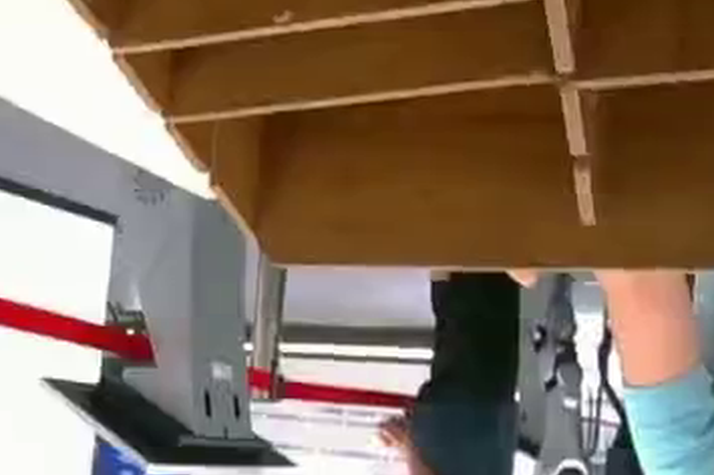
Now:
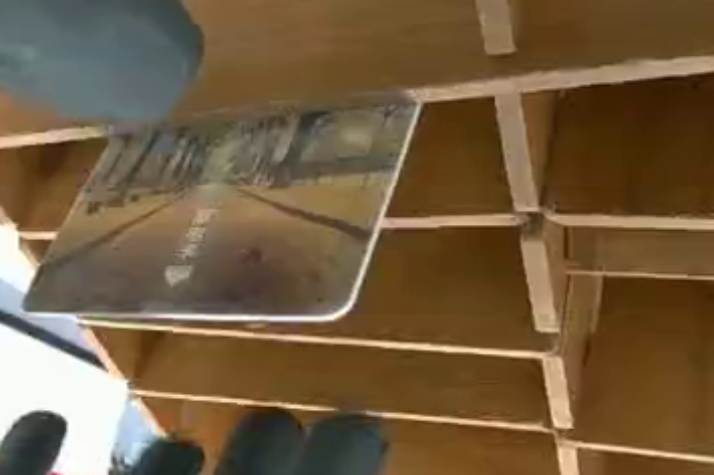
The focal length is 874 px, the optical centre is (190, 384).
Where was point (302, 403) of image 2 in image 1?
[321, 99]
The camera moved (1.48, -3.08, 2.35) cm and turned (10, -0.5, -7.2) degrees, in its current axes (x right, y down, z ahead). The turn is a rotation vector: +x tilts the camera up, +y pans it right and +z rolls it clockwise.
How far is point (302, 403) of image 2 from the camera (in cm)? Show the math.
Match in image 1: (321, 99)
Lens distortion: small
With the camera's turn undone = (321, 99) rotated by (-10, 0.5, 7.2) degrees = (348, 278)
Disparity in y = 278 - 403 = -125 px
Pixels from centre = 278 - 384 = -106 px
Depth = (focal length * move down - pixels from centre * move ahead) / disparity = (874 * (-3.08) - (-106) * 2.35) / (-125) = (-2691.92 - (-249.1)) / (-125) = -2442.82 / (-125) = 19.5 cm
